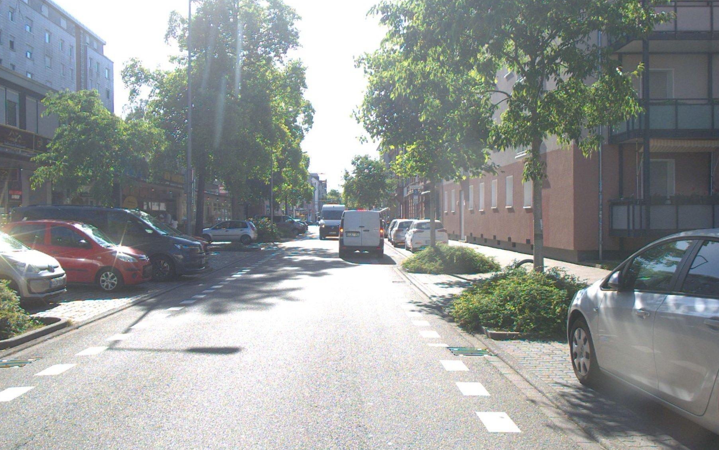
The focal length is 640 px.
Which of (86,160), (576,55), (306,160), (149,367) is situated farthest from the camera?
(306,160)

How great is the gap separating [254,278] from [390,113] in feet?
19.1

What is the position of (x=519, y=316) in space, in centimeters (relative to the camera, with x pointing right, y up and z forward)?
(225, -123, 903)

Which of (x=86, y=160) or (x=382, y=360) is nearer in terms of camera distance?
(x=382, y=360)

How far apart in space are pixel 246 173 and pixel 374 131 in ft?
93.5

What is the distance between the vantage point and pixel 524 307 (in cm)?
914

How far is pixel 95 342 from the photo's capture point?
8774 mm

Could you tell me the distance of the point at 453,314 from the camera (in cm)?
1066

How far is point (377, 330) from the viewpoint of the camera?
9250 mm

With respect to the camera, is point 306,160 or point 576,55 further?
point 306,160

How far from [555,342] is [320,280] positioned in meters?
9.45

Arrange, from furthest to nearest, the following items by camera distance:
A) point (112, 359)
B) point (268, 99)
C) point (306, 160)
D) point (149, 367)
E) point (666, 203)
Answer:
point (306, 160), point (268, 99), point (666, 203), point (112, 359), point (149, 367)

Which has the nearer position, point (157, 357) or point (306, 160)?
point (157, 357)

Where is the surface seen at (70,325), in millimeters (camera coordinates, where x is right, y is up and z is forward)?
(-4489, -1490, 9981)

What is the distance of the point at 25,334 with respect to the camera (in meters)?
8.63

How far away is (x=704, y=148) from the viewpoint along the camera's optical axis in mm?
19882

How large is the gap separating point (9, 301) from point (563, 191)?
17.4 meters

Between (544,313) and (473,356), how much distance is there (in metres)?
1.89

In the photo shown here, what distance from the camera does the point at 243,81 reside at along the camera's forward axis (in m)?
40.6

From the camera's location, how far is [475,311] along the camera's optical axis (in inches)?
378

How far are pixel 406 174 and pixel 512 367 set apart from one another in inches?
523

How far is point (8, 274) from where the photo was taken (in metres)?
11.4

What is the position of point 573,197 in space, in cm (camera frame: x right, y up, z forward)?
(699, 86, 2091)
